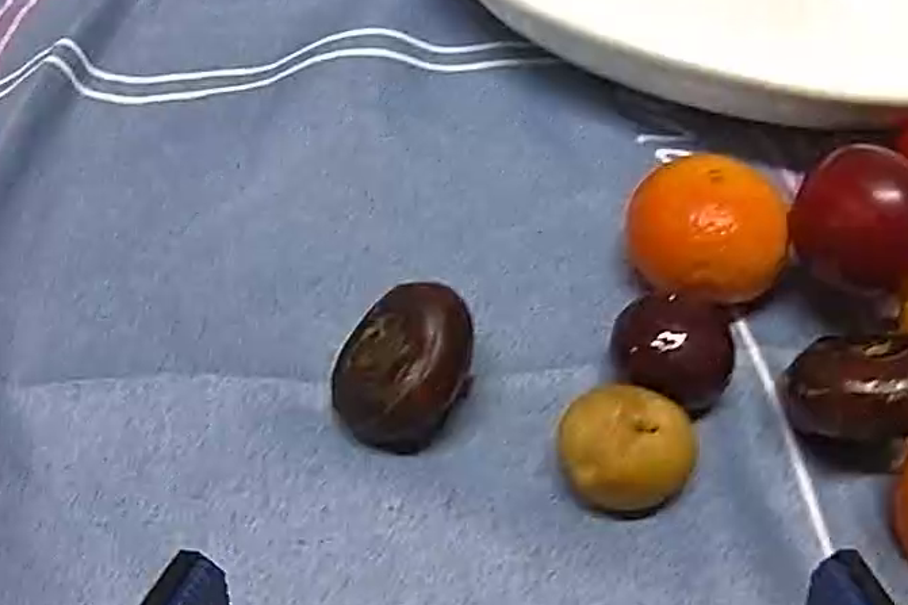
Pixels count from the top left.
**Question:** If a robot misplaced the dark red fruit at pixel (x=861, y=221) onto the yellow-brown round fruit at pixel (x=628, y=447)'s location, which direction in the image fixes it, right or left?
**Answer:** right

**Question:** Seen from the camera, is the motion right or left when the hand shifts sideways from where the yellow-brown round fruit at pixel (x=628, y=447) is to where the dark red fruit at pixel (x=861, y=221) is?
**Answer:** right

